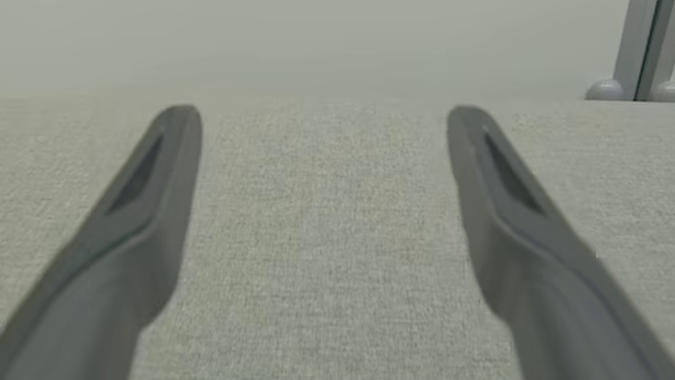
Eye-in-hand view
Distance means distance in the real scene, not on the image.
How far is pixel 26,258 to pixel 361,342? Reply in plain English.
Approximately 154 mm.

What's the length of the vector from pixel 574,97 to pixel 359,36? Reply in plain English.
My estimate is 249 mm.

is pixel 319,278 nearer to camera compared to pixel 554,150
Yep.

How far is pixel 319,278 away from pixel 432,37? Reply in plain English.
Roughly 457 mm in a straight line.

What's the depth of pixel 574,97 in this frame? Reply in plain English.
About 704 mm.

